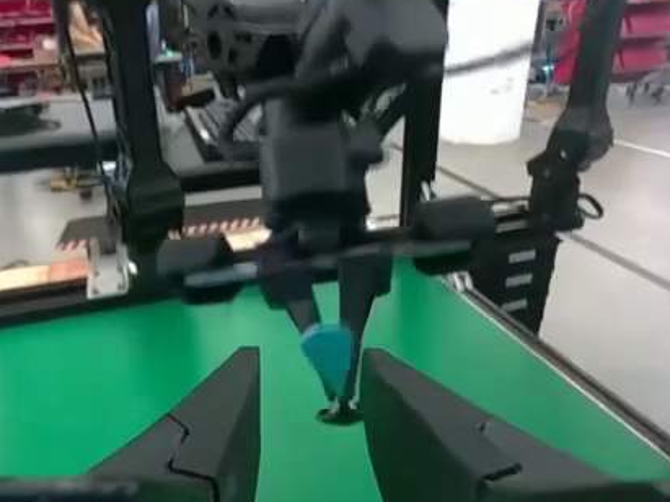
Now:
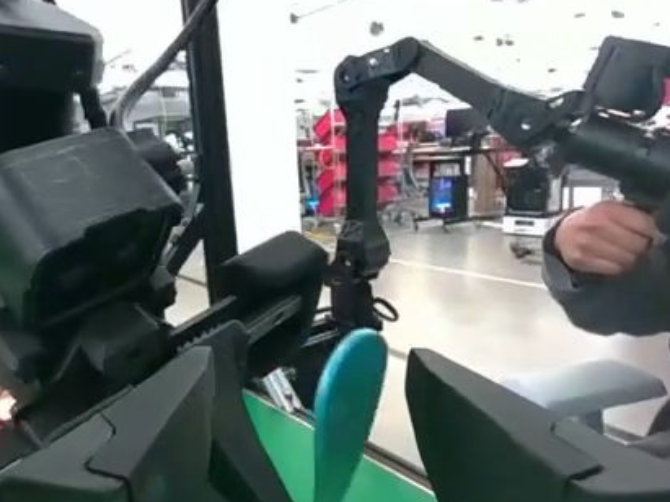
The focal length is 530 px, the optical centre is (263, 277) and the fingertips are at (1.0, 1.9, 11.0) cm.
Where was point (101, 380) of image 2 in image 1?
[304, 250]
